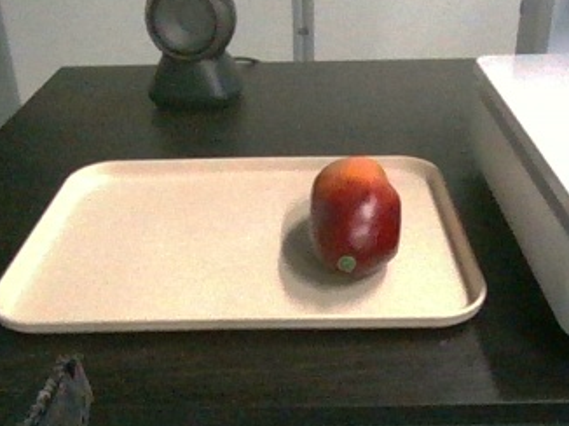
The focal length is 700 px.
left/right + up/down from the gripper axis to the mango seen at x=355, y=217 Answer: Right: 2.0 centimetres / down: 14.1 centimetres
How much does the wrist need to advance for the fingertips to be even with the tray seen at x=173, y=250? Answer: About 33.8 centimetres
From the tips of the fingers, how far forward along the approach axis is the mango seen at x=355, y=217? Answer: About 29.6 centimetres
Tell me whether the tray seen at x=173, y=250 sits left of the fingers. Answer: Yes
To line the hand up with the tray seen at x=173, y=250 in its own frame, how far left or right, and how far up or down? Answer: Left: 10.2 centimetres / down: 19.1 centimetres
